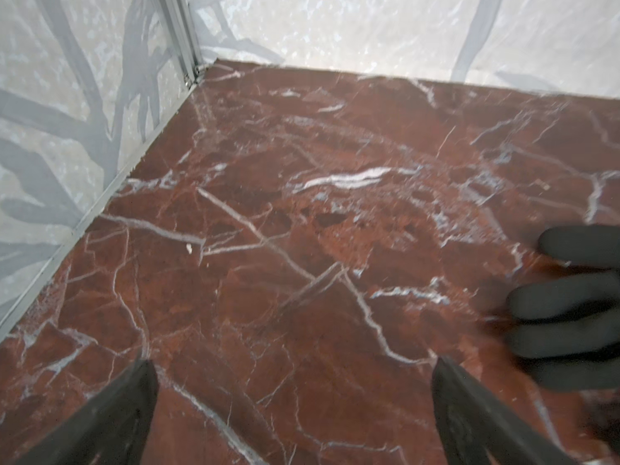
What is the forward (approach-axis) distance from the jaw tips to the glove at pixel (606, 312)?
roughly 58 millimetres
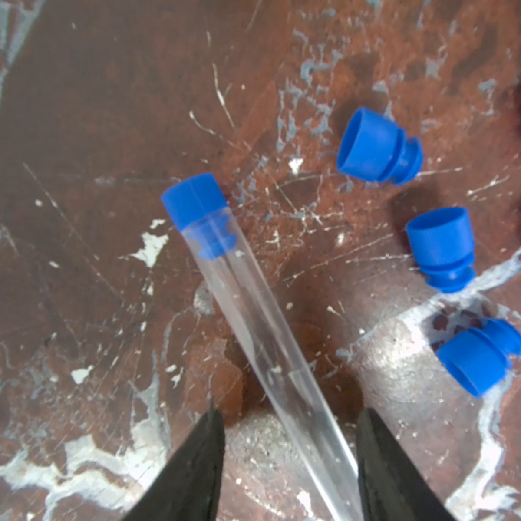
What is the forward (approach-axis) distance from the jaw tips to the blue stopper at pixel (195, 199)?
roughly 14 millimetres
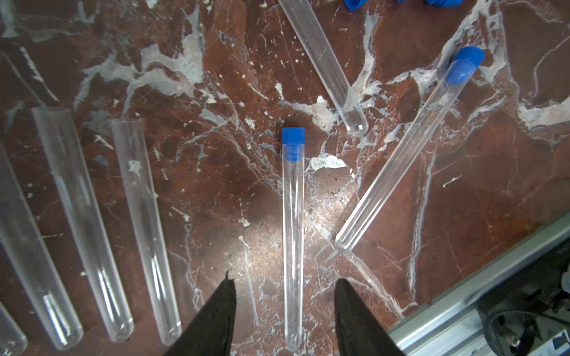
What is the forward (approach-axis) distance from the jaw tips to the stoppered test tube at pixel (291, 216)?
roughly 61 millimetres
